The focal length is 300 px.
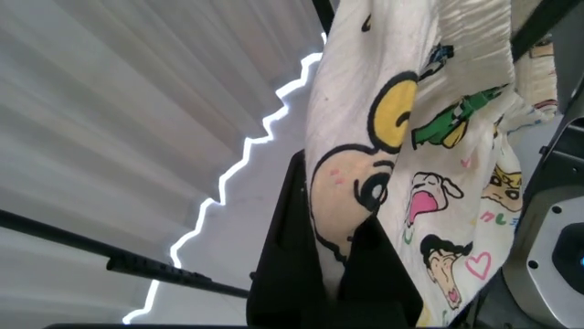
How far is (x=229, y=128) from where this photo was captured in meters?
1.439

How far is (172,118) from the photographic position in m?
1.192

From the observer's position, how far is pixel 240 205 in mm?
1434

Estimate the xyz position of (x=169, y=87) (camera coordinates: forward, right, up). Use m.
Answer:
(1.121, -0.461, 0.291)

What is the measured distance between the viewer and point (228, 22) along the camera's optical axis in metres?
1.192

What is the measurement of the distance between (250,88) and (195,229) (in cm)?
74.1

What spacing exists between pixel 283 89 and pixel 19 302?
1374mm

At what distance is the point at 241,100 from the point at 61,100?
716 millimetres

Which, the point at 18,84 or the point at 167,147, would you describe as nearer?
the point at 18,84

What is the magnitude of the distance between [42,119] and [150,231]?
65.0 centimetres

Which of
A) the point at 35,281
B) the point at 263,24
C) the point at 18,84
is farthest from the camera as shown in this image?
the point at 263,24

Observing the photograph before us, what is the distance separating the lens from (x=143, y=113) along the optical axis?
109.1cm

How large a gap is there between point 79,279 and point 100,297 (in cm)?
14.7

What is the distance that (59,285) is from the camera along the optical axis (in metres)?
1.075

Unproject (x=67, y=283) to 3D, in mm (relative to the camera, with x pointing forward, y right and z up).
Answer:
(1098, -837, -445)

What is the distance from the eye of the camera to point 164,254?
139.7cm

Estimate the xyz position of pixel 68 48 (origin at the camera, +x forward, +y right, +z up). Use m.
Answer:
(0.832, -0.630, 0.326)

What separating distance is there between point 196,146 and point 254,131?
342mm

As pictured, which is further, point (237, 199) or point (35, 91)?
point (237, 199)

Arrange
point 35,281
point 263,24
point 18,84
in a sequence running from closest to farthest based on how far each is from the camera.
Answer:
point 18,84, point 35,281, point 263,24

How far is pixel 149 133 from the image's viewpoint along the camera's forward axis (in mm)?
1141

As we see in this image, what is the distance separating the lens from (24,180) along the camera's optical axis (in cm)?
86.9

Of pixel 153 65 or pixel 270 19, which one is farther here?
pixel 270 19
